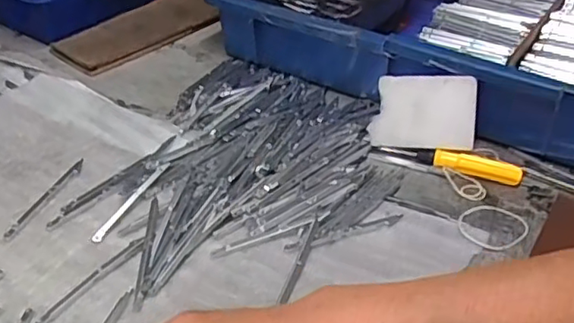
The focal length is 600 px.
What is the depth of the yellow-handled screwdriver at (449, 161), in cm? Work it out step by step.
Edge pixels: (372, 147), (524, 175)
True size across the line of sight ≈ 12.9 cm
Size in the image = √((524 - 372)² + (175 - 147)²) = 155 px
Distance from the camera = focal length · true size / size in the image = 600 · 12.9 / 155 = 49.9 cm
